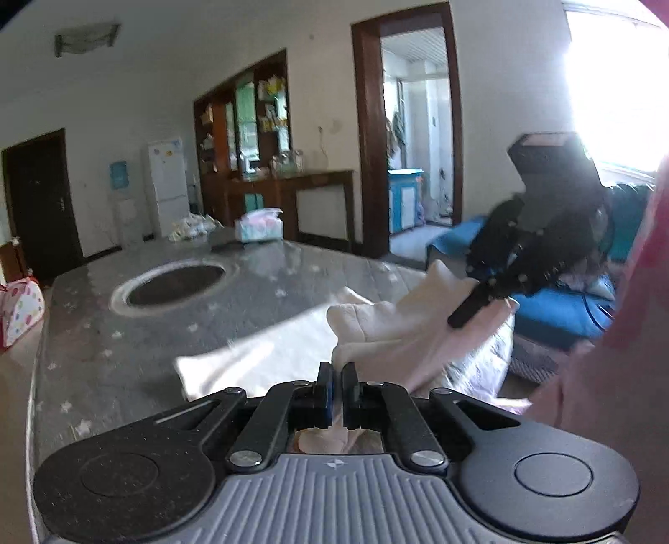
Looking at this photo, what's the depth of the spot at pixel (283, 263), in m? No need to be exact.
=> Its depth is about 0.68 meters.
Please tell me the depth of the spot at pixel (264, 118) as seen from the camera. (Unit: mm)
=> It's about 3028 millimeters away.
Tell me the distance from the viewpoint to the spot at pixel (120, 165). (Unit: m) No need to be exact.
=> It's roughly 3.26 meters from the lens.
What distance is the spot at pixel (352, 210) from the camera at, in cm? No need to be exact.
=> That's 257 centimeters.
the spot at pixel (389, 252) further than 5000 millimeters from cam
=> no
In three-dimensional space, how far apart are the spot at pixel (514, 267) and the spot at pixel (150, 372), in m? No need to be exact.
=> approx 0.42 meters
